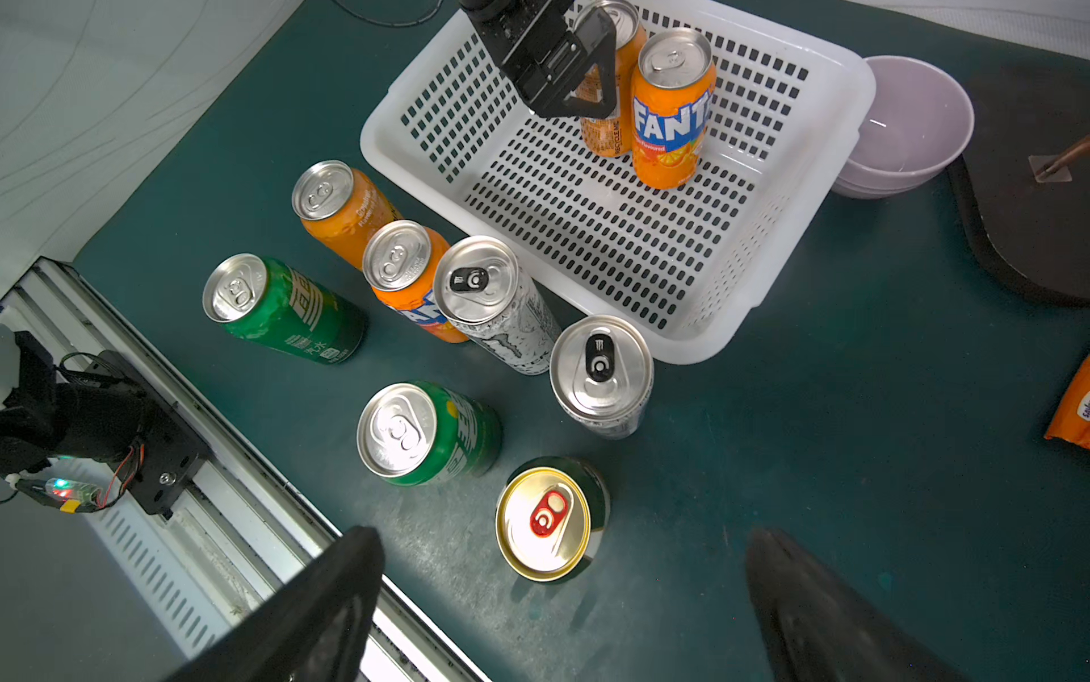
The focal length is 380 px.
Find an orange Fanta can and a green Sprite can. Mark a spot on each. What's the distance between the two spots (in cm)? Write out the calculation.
Orange Fanta can: pixel (675, 74), depth ≈ 28.6 cm
Green Sprite can: pixel (267, 304), depth ≈ 29.6 cm
Difference across the image ≈ 35.3 cm
Depth difference = 29.6 - 28.6 = 1.0 cm
Total distance = √(difference across the image² + depth difference²) = √(35.3² + 1.0²) = 35.3 cm
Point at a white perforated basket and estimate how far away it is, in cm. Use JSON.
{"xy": [675, 259], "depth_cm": 37.0}
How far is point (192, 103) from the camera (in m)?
0.560
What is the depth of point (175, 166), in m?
0.533
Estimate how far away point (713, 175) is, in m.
0.385
